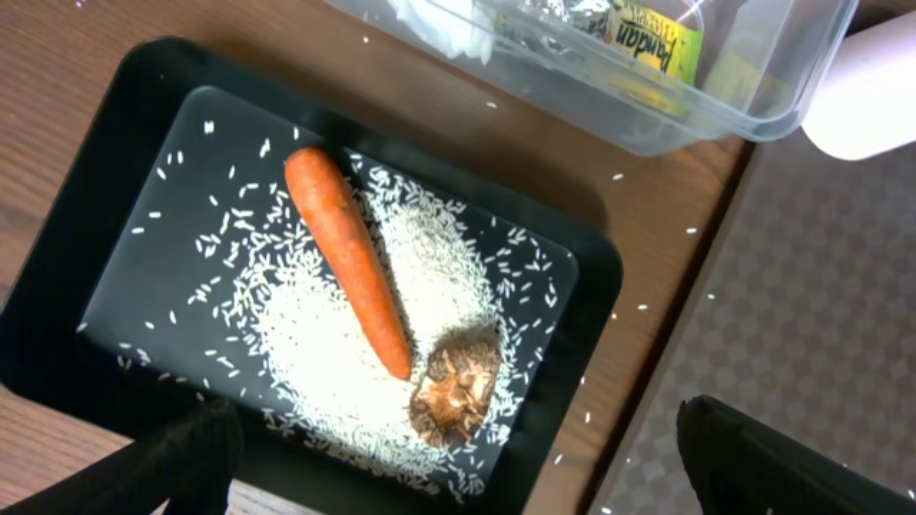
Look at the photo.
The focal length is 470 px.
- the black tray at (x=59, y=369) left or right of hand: left
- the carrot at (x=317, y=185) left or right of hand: left
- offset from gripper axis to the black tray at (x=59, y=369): 21 cm left and 9 cm down
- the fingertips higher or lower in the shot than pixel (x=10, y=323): lower
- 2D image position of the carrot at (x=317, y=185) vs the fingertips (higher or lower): higher
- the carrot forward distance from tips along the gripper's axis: 16 cm
